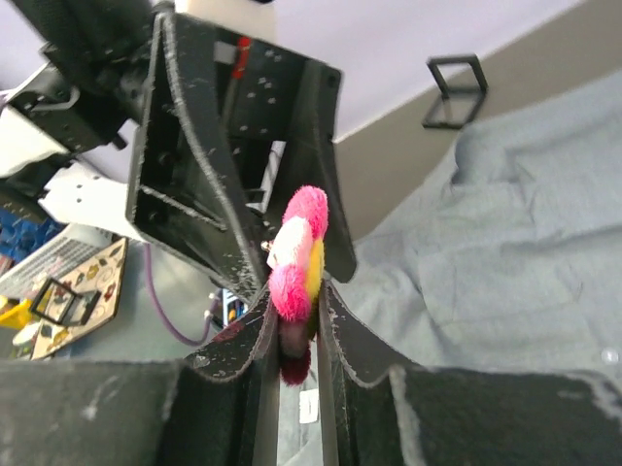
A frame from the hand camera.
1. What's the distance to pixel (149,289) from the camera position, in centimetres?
about 66.6 centimetres
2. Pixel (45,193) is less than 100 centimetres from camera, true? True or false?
true
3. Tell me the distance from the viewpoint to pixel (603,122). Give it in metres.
about 0.418 metres
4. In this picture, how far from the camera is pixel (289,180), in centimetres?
about 22.7 centimetres
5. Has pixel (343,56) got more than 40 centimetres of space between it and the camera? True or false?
true
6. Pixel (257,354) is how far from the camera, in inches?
about 3.2 inches
